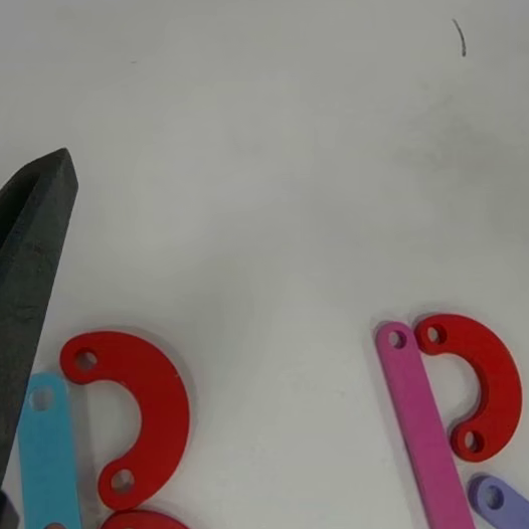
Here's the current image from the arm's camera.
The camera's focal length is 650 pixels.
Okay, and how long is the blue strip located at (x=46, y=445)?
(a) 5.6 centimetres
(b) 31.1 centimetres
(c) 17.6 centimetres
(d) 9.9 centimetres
(a) 5.6 centimetres
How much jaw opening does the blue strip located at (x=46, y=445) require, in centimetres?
2.0 centimetres
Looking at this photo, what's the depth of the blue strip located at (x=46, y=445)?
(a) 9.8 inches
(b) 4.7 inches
(a) 9.8 inches
